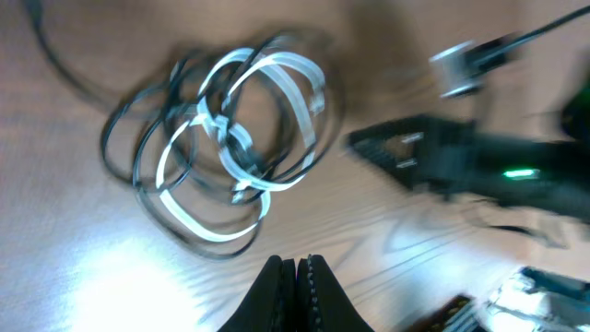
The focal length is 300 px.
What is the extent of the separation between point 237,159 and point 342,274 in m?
0.216

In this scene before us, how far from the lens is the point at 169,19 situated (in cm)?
26.3

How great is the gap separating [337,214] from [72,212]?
0.914 ft

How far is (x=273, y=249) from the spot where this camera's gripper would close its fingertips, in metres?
0.249

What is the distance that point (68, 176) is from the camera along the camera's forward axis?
0.744 feet

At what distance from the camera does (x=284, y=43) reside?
0.332 meters

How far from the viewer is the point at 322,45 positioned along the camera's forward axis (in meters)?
0.364

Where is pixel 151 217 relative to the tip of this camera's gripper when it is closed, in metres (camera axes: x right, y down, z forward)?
(-0.127, 0.011, 0.167)

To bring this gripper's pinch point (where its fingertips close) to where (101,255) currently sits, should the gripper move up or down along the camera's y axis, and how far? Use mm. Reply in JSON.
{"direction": "down", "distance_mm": 39}

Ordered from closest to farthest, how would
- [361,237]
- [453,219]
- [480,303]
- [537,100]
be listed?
1. [361,237]
2. [453,219]
3. [480,303]
4. [537,100]

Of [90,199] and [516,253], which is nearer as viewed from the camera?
[90,199]

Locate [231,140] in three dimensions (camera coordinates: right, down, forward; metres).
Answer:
(-0.065, -0.025, 0.298)

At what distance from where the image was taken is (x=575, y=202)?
0.208 metres

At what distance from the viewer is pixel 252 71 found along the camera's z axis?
30.1 cm

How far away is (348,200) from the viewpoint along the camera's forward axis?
1.314ft

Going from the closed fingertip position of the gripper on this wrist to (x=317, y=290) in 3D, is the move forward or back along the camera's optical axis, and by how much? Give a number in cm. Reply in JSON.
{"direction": "back", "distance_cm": 2.4}

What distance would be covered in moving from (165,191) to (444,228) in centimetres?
48.2

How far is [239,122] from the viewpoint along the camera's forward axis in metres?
0.306

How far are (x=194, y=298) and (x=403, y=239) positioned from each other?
0.326 metres

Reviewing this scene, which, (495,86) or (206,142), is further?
(495,86)

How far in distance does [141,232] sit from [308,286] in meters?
0.230

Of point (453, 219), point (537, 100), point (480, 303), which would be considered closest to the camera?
point (453, 219)

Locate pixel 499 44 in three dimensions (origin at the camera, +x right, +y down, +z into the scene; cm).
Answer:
(16.2, -9.7, 23.7)

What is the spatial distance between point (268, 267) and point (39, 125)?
0.232 m

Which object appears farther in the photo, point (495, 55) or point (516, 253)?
point (516, 253)

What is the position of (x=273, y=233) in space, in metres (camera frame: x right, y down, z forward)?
(-0.027, 0.075, 0.334)

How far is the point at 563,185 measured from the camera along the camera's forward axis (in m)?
0.208
